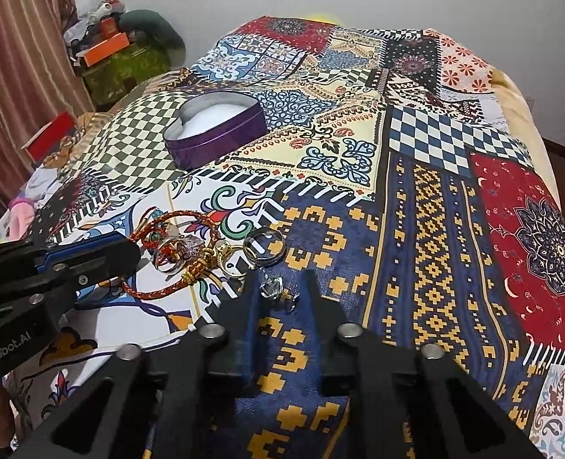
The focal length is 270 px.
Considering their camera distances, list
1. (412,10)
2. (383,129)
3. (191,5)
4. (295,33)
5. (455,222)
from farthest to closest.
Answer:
1. (191,5)
2. (412,10)
3. (295,33)
4. (383,129)
5. (455,222)

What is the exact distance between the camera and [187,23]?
1.231 metres

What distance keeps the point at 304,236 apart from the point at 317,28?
692 mm

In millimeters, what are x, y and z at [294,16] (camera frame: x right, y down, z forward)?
(69, -1098, 1089)

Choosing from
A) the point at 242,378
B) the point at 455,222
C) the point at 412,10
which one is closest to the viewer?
the point at 242,378

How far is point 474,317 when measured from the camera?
10.5 cm

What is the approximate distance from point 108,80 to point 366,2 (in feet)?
4.913

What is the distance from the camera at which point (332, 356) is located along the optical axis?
0.234 ft

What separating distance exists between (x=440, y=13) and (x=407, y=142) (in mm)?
1284

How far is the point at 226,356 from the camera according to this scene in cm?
7.0

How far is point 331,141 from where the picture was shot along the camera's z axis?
201 mm

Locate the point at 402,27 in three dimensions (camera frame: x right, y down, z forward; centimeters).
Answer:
(60.0, -97.1, 95.9)

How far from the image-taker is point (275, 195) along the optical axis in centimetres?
16.9

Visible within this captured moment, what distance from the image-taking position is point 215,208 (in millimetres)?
168

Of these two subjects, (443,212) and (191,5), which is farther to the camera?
(191,5)

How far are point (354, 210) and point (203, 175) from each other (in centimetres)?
10.8

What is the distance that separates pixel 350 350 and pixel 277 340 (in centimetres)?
3.8

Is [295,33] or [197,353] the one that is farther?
[295,33]

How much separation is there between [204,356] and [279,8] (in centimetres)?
154.8

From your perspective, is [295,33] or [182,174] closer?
[182,174]

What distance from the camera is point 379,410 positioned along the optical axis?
4.8 cm

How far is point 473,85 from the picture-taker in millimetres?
410

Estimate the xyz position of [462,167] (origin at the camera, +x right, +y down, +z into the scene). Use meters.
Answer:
(0.164, -0.053, 0.202)
